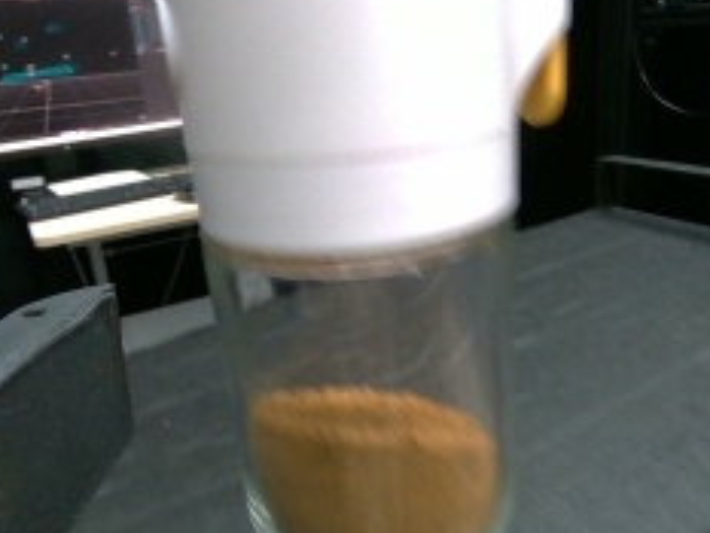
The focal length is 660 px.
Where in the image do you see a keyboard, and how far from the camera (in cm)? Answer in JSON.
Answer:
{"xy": [95, 196], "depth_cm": 137.4}

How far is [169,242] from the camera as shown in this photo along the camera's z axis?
5.356 feet

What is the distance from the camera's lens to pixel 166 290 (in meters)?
1.652

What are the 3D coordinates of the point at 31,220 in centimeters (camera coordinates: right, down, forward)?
(-60.2, -8.5, 125.6)

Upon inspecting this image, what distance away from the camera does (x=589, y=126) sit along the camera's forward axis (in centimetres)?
149.7

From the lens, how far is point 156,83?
1.608m

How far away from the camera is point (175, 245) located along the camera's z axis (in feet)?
5.390

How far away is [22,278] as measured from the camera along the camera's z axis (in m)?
1.650

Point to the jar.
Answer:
(376, 363)

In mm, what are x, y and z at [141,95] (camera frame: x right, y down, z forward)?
(-505, -406, 1594)

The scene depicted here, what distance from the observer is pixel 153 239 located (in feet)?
5.263

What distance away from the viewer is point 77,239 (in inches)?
47.19
